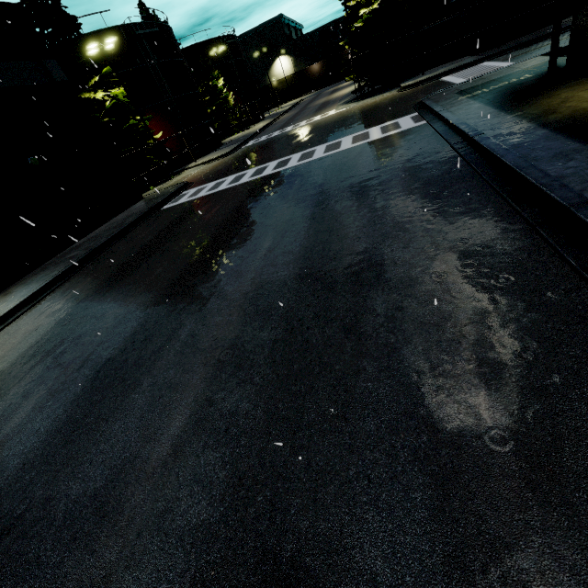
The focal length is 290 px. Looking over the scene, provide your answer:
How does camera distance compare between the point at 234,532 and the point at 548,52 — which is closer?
the point at 234,532

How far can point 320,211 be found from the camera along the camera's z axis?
27.9 ft

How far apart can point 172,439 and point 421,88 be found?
82.3 ft

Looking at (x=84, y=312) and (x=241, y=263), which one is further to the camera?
(x=84, y=312)

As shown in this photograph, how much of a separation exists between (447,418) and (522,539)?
3.21 ft

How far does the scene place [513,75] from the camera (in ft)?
41.6

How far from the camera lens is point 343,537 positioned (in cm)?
248

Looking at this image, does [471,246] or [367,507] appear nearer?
[367,507]

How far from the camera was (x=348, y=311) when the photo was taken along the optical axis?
15.4 ft

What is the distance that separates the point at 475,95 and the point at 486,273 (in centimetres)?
1214

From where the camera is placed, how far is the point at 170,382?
479cm

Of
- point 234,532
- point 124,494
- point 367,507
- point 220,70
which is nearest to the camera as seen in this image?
point 367,507

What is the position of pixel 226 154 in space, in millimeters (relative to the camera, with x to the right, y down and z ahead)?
(-6298, -12983, 27422)

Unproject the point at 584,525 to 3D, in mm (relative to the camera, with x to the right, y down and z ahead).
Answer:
(2055, 1633, 2078)

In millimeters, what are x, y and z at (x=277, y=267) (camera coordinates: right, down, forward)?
(-386, -595, 6676)

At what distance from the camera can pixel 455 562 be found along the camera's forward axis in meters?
2.15

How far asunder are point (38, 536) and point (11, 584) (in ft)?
1.35

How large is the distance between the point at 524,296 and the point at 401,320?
60.4 inches

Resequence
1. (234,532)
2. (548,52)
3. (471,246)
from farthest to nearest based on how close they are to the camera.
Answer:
(548,52) → (471,246) → (234,532)

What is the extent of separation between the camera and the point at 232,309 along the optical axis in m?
5.92

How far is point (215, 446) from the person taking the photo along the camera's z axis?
358 cm

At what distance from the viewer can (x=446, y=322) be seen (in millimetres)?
3871

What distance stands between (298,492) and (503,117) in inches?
442
